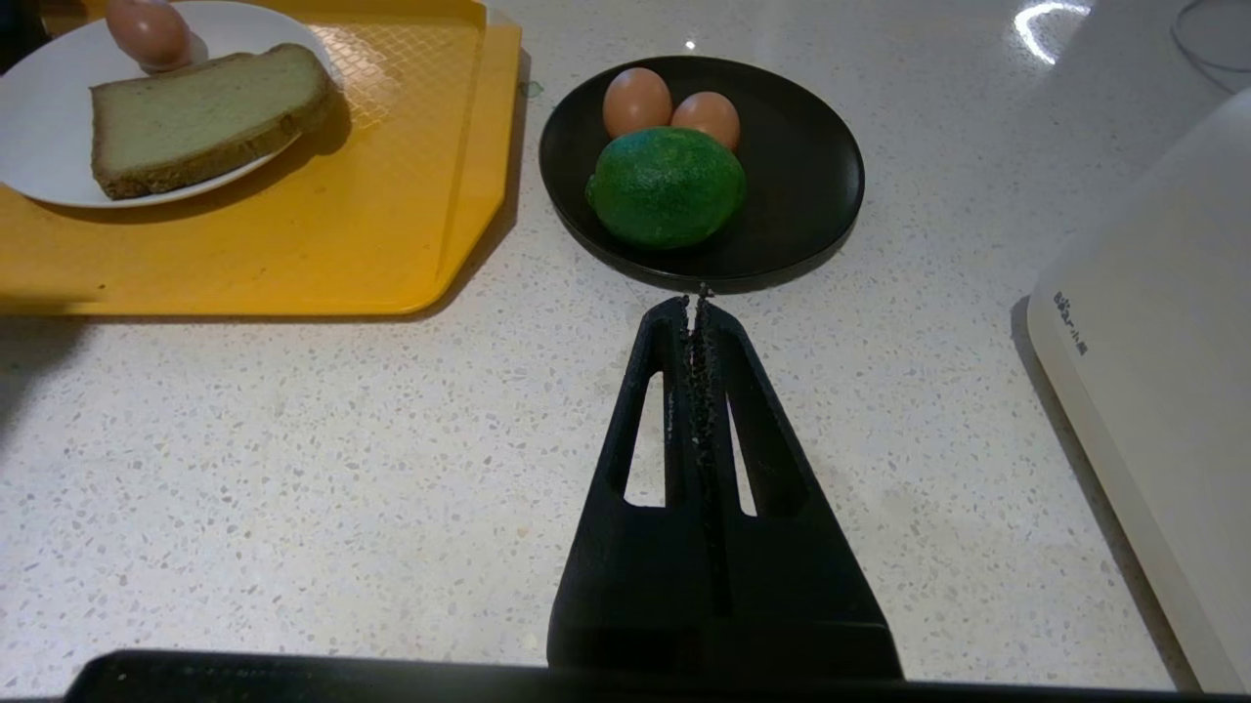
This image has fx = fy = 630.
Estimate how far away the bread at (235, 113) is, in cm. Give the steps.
Real size: about 13.4 cm
Edge pixels: (92, 147), (330, 92)
Size in pixels = sqrt((330 - 92)^2 + (147 - 92)^2) = 244 px
Distance = focal length * real size / size in pixels = 630 * 13.4 / 244 = 34.6 cm
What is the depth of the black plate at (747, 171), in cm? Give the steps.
Real size: about 19.7 cm
Edge pixels: (541, 171), (863, 171)
Size in pixels = 863 - 541 = 322 px
Distance = focal length * real size / size in pixels = 630 * 19.7 / 322 = 38.5 cm
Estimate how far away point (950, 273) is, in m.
0.375
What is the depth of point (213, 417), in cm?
30.3
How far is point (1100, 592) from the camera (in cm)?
28.2
